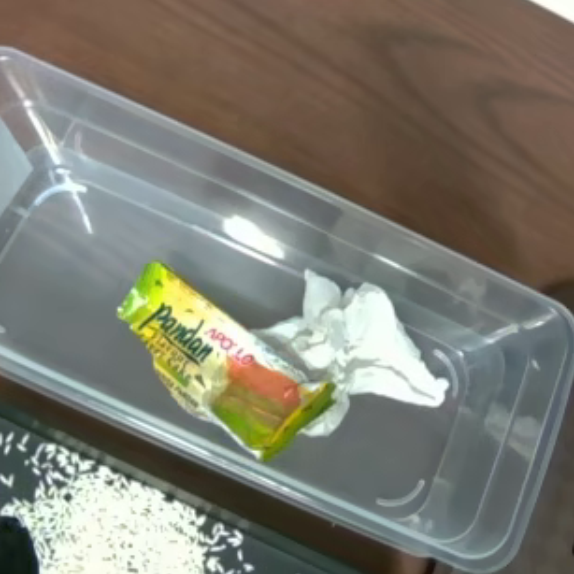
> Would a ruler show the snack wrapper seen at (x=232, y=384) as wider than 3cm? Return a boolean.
true
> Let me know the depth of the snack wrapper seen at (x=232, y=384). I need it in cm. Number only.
33.6
